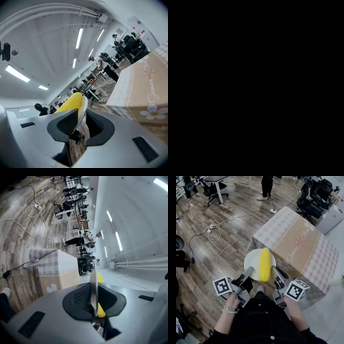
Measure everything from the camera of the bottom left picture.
<question>Find the distance between the spot at pixel x=118, y=281 and the camera. Answer in a sentence.</question>
<answer>The depth is 4.7 ft.</answer>
<question>Can you measure the spot at pixel x=109, y=265 to the spot at pixel x=136, y=245? Answer in a sentence.</question>
<answer>The distance is about 11.3 ft.</answer>
<question>Under 30 ft from the camera, the spot at pixel x=101, y=260?</question>
<answer>yes</answer>
<question>Roughly how much farther back than the spot at pixel x=77, y=266 is the spot at pixel x=109, y=265? Tell me briefly.</question>
<answer>12.9 ft more distance.</answer>
<question>How far does the camera sit from the spot at pixel x=136, y=245? Tell me briefly.</question>
<answer>Approximately 5.6 ft.</answer>
<question>Which one is less deep in the scene, the spot at pixel x=51, y=282 or the spot at pixel x=64, y=253? Answer in a sentence.</question>
<answer>It's the spot at pixel x=51, y=282.</answer>
<question>how far is the spot at pixel x=51, y=282 from the spot at pixel x=77, y=266 in real life
Tell me briefly.</question>
<answer>1.8 ft or so.</answer>
